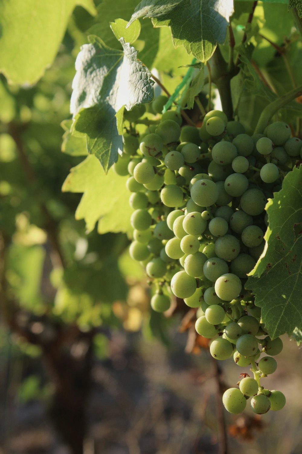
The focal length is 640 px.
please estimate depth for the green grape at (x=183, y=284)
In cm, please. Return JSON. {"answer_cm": 33.1}
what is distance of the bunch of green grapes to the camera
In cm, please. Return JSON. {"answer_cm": 33.2}
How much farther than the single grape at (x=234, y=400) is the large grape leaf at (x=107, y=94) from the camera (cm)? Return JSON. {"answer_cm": 5.3}
